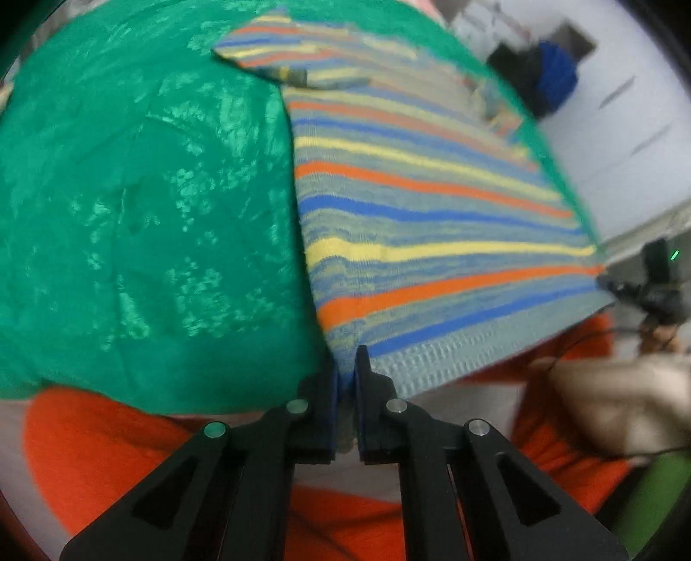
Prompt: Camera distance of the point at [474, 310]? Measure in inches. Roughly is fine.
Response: 7 in

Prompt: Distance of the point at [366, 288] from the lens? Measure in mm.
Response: 150 mm

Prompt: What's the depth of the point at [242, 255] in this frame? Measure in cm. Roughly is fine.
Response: 15 cm

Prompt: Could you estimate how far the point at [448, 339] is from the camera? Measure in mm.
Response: 159 mm

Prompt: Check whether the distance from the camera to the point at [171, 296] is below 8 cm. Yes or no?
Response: No

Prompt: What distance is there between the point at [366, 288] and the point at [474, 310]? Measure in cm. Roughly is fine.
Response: 9 cm

